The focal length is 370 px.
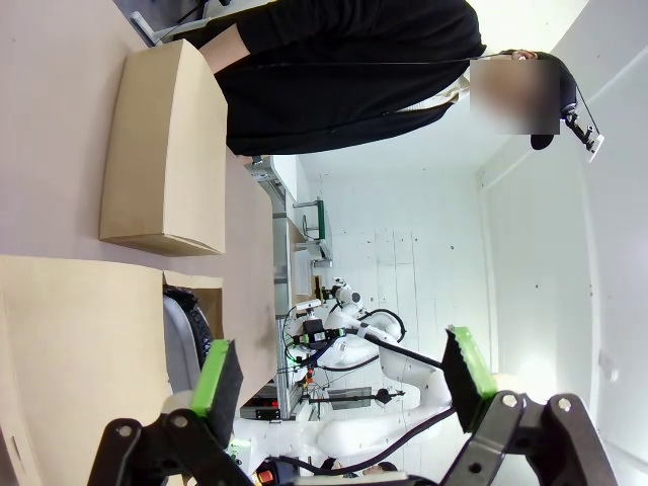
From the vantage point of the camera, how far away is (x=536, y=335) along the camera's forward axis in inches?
99.03

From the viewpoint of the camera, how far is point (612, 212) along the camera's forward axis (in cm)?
159.2

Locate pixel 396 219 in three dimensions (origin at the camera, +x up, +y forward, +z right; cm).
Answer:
(30.4, 376.0, 75.3)

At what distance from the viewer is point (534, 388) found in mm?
2473

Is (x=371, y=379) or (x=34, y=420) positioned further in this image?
(x=371, y=379)

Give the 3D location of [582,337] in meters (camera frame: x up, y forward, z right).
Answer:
(-0.567, 1.879, 1.644)

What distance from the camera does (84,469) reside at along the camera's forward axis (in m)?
0.181

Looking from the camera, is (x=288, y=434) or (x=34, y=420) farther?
(x=288, y=434)

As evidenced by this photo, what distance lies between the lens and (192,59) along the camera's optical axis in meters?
0.391

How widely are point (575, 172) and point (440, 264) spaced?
6.077 feet

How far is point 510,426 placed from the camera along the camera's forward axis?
78 millimetres

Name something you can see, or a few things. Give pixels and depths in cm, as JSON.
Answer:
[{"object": "flap lid", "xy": [81, 354], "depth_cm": 21.1}, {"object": "closed box", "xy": [167, 151], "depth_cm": 34.5}]

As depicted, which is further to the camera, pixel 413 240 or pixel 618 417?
pixel 413 240

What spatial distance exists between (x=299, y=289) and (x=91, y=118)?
197.9cm

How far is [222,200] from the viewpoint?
0.503 metres

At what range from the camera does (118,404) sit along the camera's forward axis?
23.9cm

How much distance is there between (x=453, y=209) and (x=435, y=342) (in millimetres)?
1392

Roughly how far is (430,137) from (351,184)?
1067 mm
